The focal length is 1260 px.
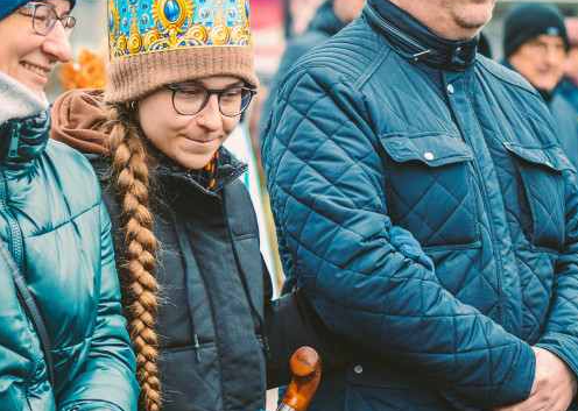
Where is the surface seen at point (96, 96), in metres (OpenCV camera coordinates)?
(-0.50, -0.28, 3.22)

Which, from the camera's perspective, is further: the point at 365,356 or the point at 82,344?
the point at 365,356

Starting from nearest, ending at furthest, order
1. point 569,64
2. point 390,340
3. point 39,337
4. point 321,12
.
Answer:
point 39,337 → point 390,340 → point 321,12 → point 569,64

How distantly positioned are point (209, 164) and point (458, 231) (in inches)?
23.4

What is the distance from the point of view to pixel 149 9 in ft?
10.0

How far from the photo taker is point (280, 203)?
296 cm

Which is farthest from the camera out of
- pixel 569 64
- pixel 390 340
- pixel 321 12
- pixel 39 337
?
pixel 569 64

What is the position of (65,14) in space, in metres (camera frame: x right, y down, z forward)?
(-0.46, -0.40, 2.58)

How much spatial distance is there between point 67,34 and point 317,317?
913 millimetres

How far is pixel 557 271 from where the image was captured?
126 inches

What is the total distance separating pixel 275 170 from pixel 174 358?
517 millimetres

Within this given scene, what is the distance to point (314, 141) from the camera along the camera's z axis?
9.53 feet

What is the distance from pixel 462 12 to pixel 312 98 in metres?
0.42

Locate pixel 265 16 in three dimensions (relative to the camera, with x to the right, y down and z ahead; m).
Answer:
(-0.65, -5.09, 34.10)

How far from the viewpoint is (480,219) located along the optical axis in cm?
295

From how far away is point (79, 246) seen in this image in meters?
2.52

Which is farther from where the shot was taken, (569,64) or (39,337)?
(569,64)

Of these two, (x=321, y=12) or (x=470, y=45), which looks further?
(x=321, y=12)

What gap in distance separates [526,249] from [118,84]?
3.45 ft

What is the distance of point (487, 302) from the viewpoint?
9.64 ft

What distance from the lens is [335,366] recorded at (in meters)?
2.95

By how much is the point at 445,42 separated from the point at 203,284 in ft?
2.72

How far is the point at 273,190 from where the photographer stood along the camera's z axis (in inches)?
118
